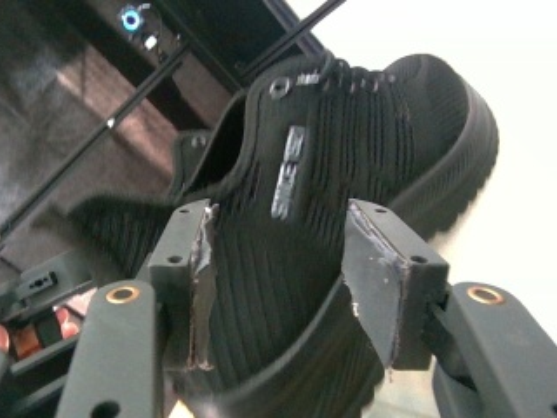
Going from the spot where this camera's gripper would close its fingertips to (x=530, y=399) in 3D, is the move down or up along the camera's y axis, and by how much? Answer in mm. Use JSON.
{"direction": "down", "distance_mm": 17}

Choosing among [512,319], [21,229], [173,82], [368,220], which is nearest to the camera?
[512,319]

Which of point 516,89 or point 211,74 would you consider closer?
point 516,89

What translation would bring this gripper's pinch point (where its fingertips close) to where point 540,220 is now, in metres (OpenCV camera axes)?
(0.253, 0.005, 0.274)

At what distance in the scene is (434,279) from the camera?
0.075 m

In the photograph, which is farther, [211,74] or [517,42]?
[211,74]

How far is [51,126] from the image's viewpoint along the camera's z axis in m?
1.187

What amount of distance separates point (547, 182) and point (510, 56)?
27.6cm

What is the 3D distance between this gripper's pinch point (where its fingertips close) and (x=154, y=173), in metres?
1.359

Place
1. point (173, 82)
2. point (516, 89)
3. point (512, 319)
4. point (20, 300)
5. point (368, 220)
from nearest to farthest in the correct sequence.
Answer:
point (512, 319), point (368, 220), point (20, 300), point (516, 89), point (173, 82)

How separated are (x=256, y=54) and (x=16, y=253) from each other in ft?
3.754

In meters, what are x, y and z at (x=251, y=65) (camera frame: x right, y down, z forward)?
(-0.115, -0.602, 1.578)

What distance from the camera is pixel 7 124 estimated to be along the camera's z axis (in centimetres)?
110.9

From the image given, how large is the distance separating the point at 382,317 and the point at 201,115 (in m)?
1.552

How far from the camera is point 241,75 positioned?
5.243 ft

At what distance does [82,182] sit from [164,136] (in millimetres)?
358

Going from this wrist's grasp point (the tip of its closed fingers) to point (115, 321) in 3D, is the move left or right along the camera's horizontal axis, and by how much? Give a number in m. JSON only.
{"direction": "left", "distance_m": 0.026}

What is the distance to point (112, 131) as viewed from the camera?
129.3 cm

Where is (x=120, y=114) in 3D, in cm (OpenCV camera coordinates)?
(-55.6, -33.5, 128.9)

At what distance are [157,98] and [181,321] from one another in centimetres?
150.1

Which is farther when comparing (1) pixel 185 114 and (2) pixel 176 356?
(1) pixel 185 114

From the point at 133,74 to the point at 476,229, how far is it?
1.337 metres

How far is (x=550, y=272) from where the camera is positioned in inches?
13.68

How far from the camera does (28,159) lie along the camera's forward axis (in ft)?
3.727

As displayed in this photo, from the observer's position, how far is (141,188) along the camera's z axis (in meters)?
1.342

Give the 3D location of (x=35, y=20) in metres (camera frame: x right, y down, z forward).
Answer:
(-0.809, -0.631, 1.188)

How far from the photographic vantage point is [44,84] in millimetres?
1188
